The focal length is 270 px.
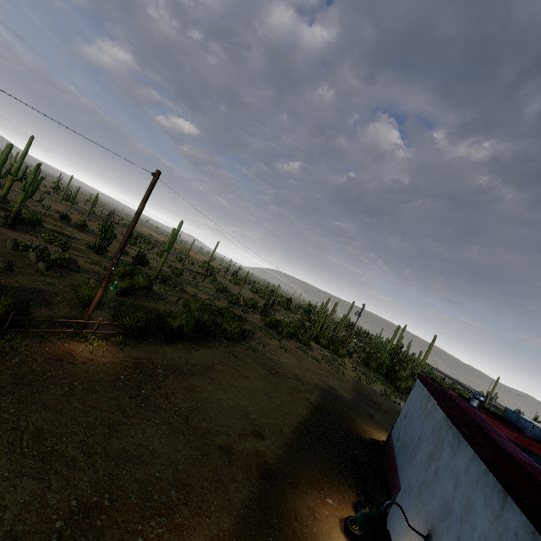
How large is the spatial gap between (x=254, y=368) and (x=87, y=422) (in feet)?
34.5

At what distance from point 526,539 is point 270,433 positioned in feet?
31.8

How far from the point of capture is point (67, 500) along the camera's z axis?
5.11 meters

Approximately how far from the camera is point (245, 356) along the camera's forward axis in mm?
18562

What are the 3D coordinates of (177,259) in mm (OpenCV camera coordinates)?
(-24431, -2764, 70750)

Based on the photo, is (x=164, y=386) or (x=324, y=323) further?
(x=324, y=323)

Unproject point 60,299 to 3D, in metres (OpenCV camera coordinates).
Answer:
(-11.06, 1.54, 14.24)

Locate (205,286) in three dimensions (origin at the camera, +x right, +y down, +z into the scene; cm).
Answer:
(-1186, 287, 4962)

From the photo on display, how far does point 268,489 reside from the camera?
768 centimetres

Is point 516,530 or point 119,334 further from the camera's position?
point 119,334

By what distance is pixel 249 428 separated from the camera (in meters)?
10.1

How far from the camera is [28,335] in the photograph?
9.77 metres

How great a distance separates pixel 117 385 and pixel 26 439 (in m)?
3.23

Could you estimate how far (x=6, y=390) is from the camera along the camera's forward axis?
6949 millimetres

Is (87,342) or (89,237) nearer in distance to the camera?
(87,342)

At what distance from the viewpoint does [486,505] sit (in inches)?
97.7

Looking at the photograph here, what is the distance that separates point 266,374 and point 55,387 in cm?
1103

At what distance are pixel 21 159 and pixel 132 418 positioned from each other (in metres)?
47.9

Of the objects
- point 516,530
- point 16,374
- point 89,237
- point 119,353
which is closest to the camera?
point 516,530

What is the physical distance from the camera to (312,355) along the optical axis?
29547 mm

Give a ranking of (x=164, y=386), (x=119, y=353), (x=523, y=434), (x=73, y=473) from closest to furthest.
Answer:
(x=523, y=434), (x=73, y=473), (x=164, y=386), (x=119, y=353)

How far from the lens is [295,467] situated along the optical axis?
9.18 m

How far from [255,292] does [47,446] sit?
71.6 metres
